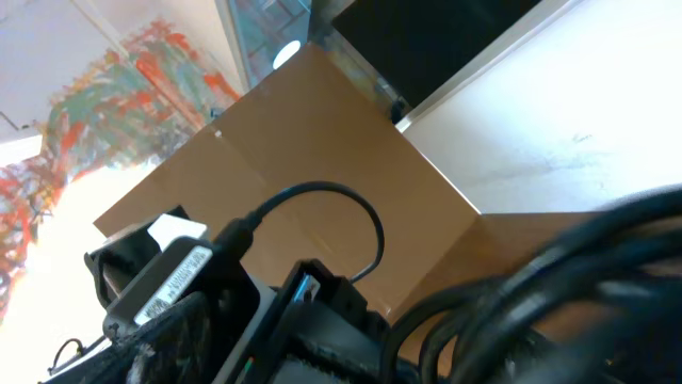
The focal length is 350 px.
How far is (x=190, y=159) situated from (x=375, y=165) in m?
0.54

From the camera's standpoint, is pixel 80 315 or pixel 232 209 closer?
pixel 232 209

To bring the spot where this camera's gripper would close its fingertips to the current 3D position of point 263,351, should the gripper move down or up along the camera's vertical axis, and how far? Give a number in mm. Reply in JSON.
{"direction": "down", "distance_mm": 38}

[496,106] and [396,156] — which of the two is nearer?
[496,106]

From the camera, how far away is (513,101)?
64.4cm

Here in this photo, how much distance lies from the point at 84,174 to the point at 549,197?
279.3cm

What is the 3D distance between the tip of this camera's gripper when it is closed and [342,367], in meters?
0.06

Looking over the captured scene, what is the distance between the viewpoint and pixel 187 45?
8.526ft

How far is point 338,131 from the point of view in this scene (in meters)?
1.06

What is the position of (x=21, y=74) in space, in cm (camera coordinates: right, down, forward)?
(-219.4, -80.5, 238.0)

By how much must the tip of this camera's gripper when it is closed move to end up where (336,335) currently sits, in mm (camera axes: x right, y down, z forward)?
(-1, 27, 54)

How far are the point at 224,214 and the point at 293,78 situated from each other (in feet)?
1.51

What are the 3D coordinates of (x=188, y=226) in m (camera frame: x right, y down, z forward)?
(-0.065, 0.016, 0.150)

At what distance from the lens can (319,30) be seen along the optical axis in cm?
117.2

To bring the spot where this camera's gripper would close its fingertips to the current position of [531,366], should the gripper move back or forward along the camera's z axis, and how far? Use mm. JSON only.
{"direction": "back", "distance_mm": 32}

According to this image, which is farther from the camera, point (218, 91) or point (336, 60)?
point (218, 91)

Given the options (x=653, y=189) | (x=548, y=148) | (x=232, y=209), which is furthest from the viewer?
(x=232, y=209)

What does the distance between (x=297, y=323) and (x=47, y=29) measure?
3290 millimetres

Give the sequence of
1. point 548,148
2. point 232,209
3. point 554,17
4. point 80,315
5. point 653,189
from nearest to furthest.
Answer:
point 554,17 < point 653,189 < point 548,148 < point 232,209 < point 80,315

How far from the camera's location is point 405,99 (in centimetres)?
107.0

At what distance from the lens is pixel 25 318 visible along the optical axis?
89.09 inches

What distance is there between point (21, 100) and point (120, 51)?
726 millimetres

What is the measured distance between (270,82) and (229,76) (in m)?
1.73

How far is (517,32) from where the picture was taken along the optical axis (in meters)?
0.56

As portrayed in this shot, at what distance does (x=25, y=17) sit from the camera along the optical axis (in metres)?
2.41

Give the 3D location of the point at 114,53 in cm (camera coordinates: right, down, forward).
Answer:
(-163.8, -99.8, 251.0)

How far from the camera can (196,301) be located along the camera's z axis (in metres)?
0.09
